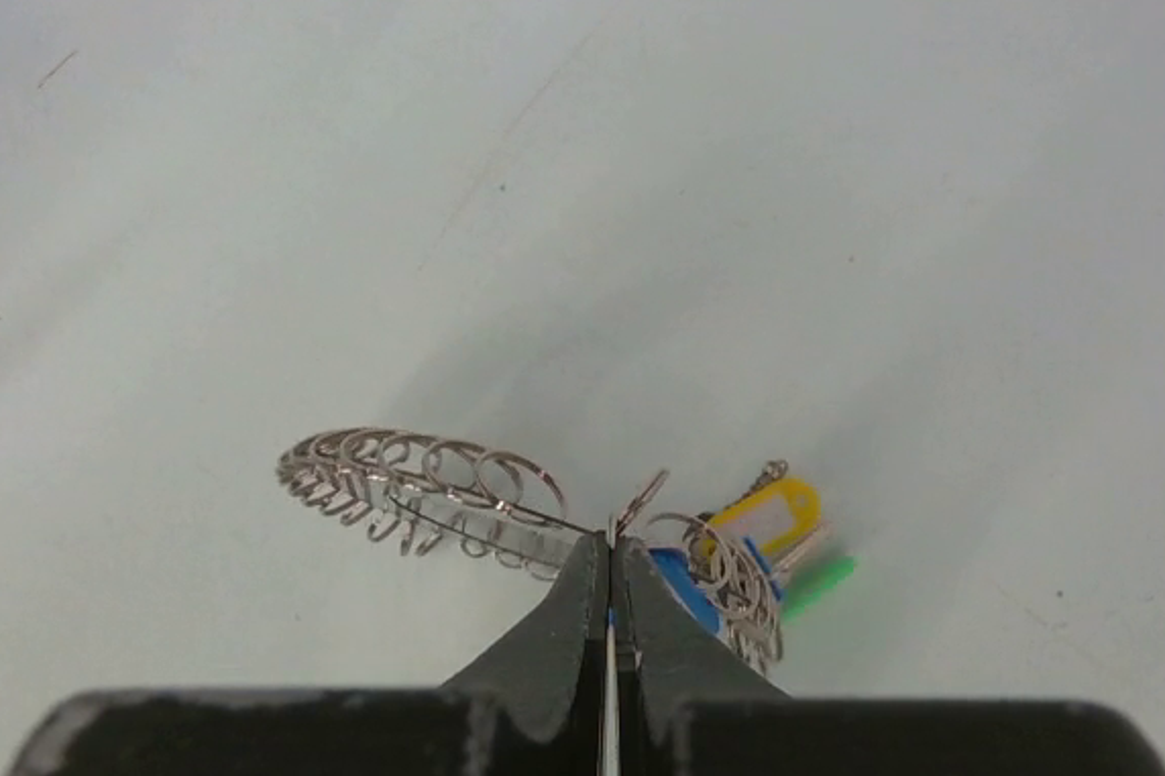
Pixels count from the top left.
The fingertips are 16 cm off the work surface.
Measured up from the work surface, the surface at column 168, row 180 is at 0 cm.
